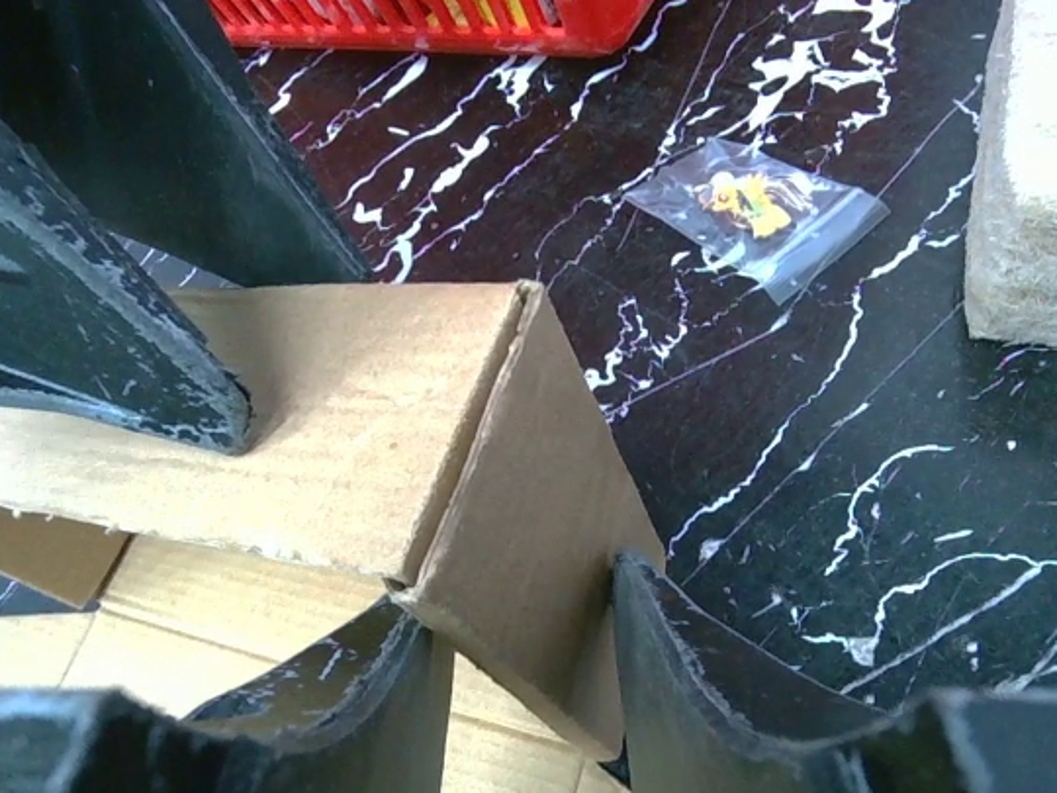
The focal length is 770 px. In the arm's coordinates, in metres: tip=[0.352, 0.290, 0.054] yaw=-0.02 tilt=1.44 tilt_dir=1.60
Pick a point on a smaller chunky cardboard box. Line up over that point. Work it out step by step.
Smaller chunky cardboard box: at (431, 459)
Where the gripper would land: (536, 572)
Error right in the picture ≈ 0.005 m (measured in the arm's xy plane; from this camera angle, the point appears left of the landing spot)
Error up in the picture ≈ -0.006 m (measured in the arm's xy plane; from this camera angle, the point appears above the landing spot)
Picture right, in the arm's axes = (cos(yaw), sin(yaw)) = (cos(-0.02), sin(-0.02)) = (1.000, -0.020)
Picture up, in the arm's axes = (-sin(yaw), cos(yaw)) = (0.020, 1.000)
Move = error right × picture right + error up × picture up = 0.005 × (1.000, -0.020) + (-0.006) × (0.020, 1.000) = (0.005, -0.006) m
Goal = tip + move = (0.352, 0.290) + (0.005, -0.006) = (0.357, 0.284) m
Distance to move = √(0.005² + (-0.006)²) = 0.008 m
Lined up before the move (within 0.02 m)? 0.008 < 0.02, so yes
